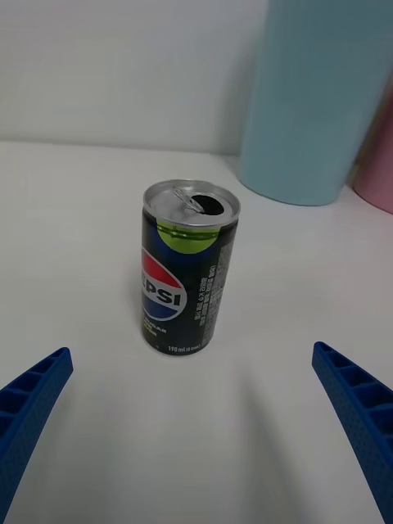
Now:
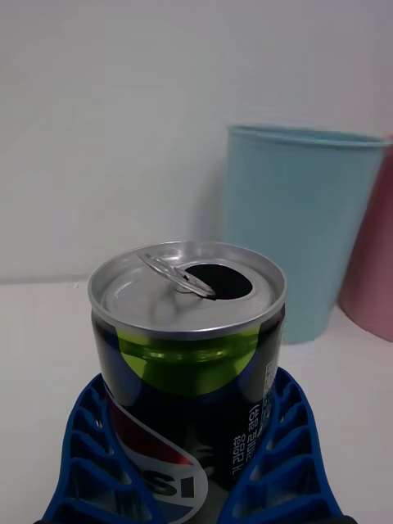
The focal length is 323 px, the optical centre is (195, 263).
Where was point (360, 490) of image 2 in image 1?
[343, 284]
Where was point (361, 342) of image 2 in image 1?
[364, 212]
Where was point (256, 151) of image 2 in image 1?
out of view
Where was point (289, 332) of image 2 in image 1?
[300, 193]
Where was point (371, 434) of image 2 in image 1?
[359, 260]
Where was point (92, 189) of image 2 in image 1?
[129, 51]
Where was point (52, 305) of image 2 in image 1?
[90, 162]
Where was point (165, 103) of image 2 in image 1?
out of view
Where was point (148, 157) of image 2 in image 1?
[185, 20]
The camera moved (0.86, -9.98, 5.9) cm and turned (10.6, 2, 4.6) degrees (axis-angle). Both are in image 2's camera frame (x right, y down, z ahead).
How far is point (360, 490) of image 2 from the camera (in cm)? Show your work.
Same point in image 1: (343, 284)
Lens distortion: small
With the camera's turn undone = (343, 284) rotated by (-10.6, -2, -4.6) degrees = (337, 333)
Shift in y = 333 - 490 = -157 px
Pixels from centre = 333 - 263 = 70 px
Depth = (focal length * move down - pixels from centre * move ahead) / shift = (323 * (-9.98) - 70 * 5.9) / (-157) = (-3223.54 - 413) / (-157) = -3636.54 / (-157) = 23.2 cm
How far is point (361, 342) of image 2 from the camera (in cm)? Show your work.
Same point in image 1: (364, 212)
Lens distortion: small
With the camera's turn undone = (364, 212) rotated by (-10.6, -2, -4.6) degrees = (345, 260)
Shift in y = 260 - 342 = -82 px
Pixels from centre = 260 - 263 = -3 px
Depth = (focal length * move down - pixels from centre * move ahead) / shift = (323 * (-9.98) - (-3) * 5.9) / (-82) = (-3223.54 - (-17.7)) / (-82) = -3205.84 / (-82) = 39.1 cm
